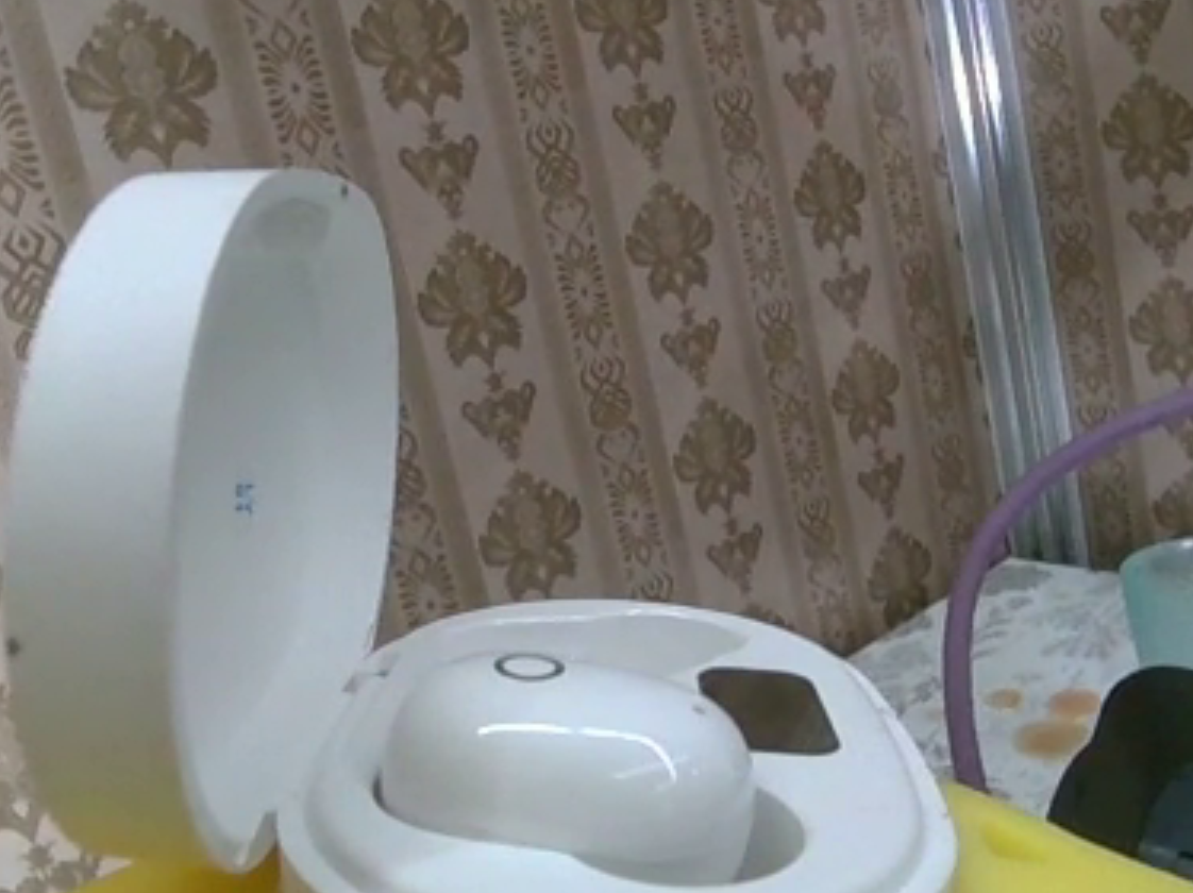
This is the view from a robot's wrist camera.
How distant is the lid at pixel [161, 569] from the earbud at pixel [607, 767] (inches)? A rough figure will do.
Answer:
1 in
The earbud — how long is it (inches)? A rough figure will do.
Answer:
1 in
